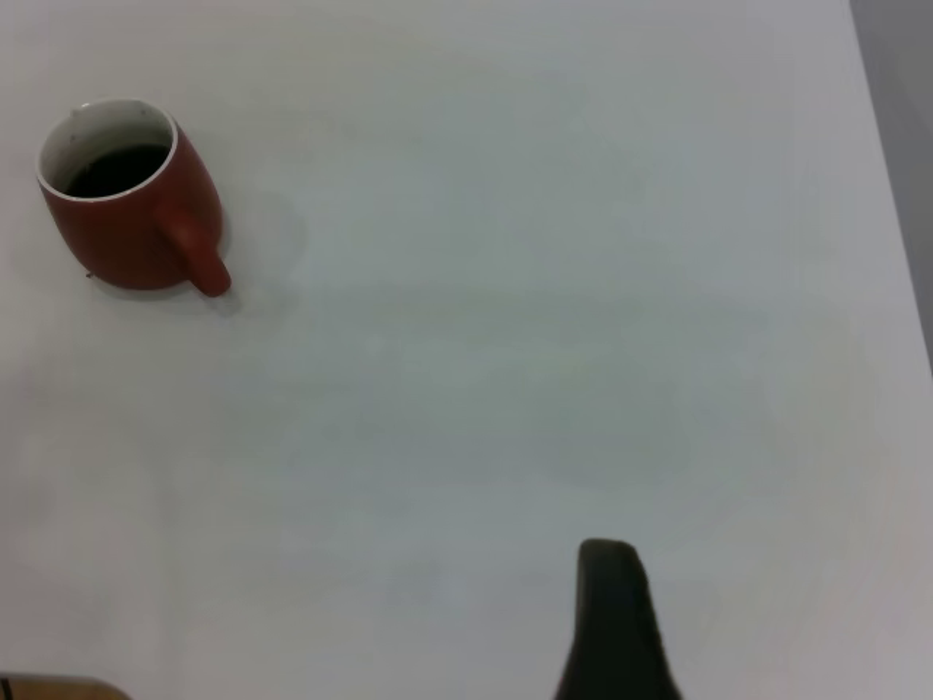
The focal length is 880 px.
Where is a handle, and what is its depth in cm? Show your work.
Position in the image: (180, 226)
Edge pixels: (169, 208), (220, 293)
Size in the image = √((220 - 169)² + (293 - 208)²) = 99 px
Real size ≈ 5.9 cm
Depth = focal length × real size / size in the image = 880 × 5.9 / 99 = 52.4 cm
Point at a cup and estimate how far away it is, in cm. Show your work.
Position in the image: (147, 234)
Edge pixels: (85, 105), (174, 283)
Size in the image = √((174 - 85)² + (283 - 105)²) = 199 px
Real size ≈ 11.7 cm
Depth = focal length × real size / size in the image = 880 × 11.7 / 199 = 51.7 cm
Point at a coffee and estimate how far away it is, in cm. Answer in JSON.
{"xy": [114, 174], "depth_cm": 49.0}
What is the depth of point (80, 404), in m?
0.518
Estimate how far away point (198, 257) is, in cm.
49.5
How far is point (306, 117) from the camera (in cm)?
62.5
